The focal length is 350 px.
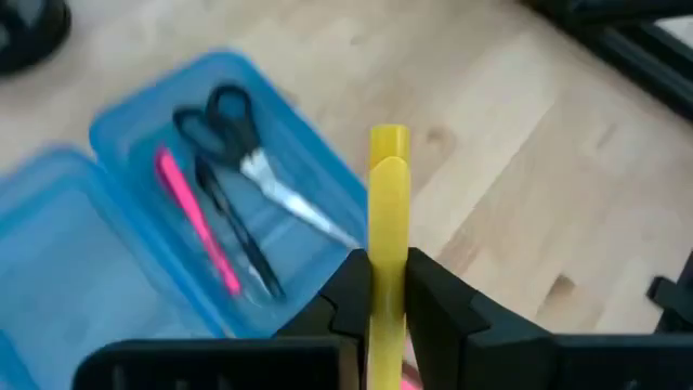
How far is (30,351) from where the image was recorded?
9.45 inches

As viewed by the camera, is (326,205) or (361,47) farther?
(361,47)

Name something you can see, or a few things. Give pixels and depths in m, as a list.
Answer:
- yellow marker (387, 206): 0.095 m
- pink pen (197, 221): 0.268 m

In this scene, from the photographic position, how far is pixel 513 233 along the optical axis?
12.53 inches

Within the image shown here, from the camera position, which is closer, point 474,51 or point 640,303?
point 640,303

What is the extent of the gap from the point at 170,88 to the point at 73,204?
0.12 meters

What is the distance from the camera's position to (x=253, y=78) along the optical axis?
30.4 cm

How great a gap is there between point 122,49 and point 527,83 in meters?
0.41

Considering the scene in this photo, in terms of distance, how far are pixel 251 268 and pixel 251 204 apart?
0.05 m

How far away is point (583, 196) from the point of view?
1.121 feet

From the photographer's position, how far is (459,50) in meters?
0.38

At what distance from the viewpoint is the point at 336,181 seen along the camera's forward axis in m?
0.30

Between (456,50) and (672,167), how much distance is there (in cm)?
26.3

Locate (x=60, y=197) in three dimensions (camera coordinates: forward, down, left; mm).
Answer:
(269, -2, 225)

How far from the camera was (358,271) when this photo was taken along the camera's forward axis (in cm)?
8.8

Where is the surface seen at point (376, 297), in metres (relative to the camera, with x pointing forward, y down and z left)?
(0.095, 0.026, -0.007)

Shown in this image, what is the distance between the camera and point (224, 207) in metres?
0.28
